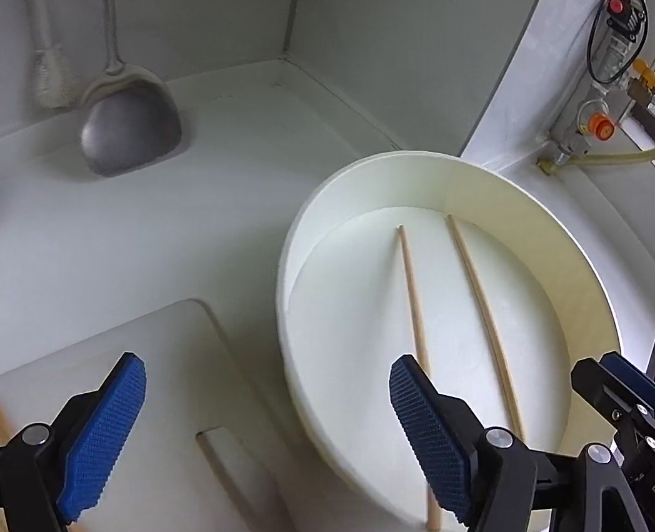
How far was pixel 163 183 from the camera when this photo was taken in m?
0.328

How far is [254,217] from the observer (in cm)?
33.1

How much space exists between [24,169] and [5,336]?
192mm

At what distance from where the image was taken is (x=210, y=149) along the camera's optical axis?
36.8cm

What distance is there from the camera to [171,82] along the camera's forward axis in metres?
0.365

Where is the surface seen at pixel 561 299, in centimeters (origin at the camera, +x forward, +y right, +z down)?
(32.3, 23.0, 3.3)

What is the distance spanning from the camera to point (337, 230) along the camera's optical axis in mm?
309

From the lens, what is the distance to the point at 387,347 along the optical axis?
10.44 inches

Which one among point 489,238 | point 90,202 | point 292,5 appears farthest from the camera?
point 292,5

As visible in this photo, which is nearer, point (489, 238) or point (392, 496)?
point (392, 496)

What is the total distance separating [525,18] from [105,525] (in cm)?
44.6

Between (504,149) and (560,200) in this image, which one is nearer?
(504,149)

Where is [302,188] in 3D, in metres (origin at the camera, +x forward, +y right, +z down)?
(0.366, -0.024, -0.075)

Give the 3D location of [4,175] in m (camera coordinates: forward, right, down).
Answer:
(0.283, -0.330, -0.094)

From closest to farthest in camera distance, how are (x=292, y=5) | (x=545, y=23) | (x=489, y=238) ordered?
1. (x=545, y=23)
2. (x=489, y=238)
3. (x=292, y=5)

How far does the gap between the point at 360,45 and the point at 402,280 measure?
0.817 ft

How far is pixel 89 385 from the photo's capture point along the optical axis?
204mm

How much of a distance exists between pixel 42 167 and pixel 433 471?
41.2 centimetres

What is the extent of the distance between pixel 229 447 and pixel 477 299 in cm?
22.6

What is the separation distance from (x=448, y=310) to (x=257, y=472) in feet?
0.612

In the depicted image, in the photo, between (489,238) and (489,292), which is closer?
(489,292)

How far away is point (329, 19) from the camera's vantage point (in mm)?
368

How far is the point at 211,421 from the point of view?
0.219 metres
